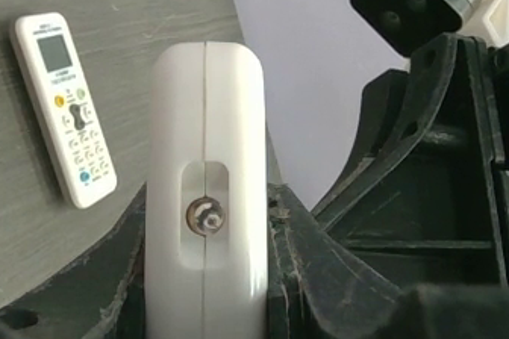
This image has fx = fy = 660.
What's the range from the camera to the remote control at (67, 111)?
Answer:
about 43.6 centimeters
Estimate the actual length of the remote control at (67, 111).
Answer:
about 13.0 centimeters
